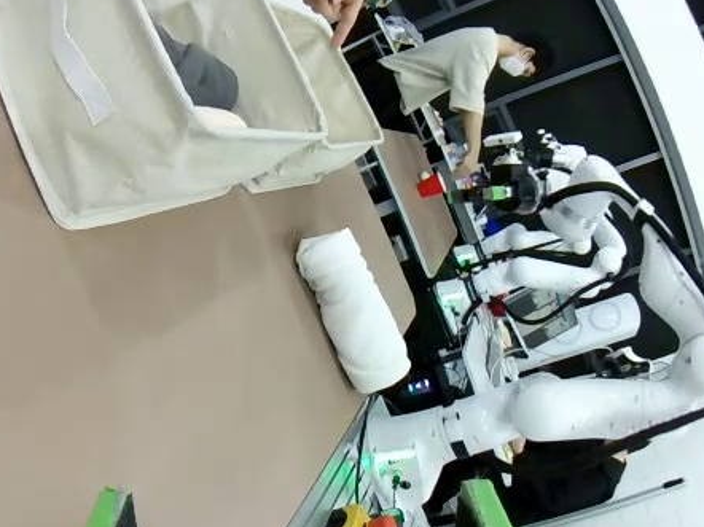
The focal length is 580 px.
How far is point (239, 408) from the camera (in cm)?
51.4
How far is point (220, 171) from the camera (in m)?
0.462
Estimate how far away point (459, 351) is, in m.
2.143
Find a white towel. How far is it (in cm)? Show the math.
Location: (354, 309)
Endpoints: (315, 236), (390, 385)
Span in the image = sqrt((390 - 315)^2 + (385 - 236)^2) = 167 px
True span: about 21.1 cm
Distance = focal length * true span / span in the image = 580 * 21.1 / 167 = 73.3 cm
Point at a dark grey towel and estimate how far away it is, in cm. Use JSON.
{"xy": [198, 69], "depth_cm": 50.3}
